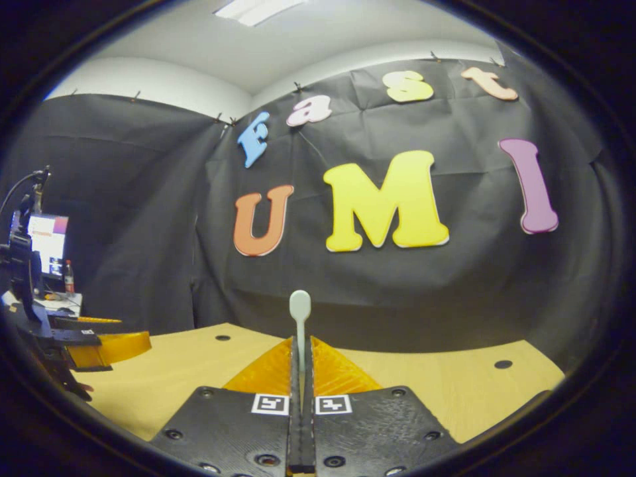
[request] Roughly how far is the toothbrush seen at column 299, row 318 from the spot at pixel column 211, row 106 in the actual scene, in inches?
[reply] 86 in
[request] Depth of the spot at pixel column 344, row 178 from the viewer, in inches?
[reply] 26 in
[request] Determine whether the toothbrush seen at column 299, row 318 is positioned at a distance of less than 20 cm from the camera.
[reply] yep
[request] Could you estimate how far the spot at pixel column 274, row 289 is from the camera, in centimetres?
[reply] 70 cm
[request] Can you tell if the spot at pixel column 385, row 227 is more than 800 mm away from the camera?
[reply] nope
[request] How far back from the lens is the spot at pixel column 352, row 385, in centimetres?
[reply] 8 cm
